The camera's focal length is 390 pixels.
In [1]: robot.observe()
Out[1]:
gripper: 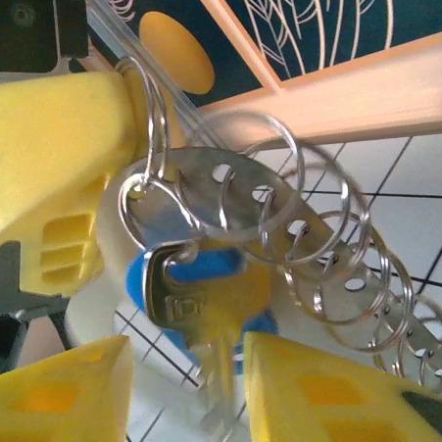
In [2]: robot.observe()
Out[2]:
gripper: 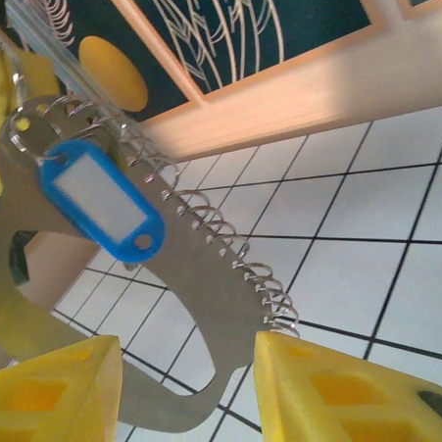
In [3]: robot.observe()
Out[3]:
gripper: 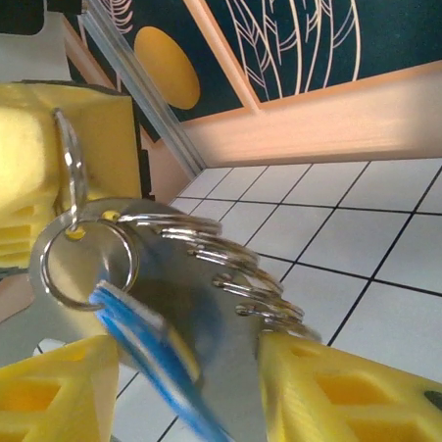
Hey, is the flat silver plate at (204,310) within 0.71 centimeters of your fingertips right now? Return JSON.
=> {"answer": false}
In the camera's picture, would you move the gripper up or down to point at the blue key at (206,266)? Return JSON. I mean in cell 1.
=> {"answer": "up"}
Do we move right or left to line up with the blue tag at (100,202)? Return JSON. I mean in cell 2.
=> {"answer": "left"}
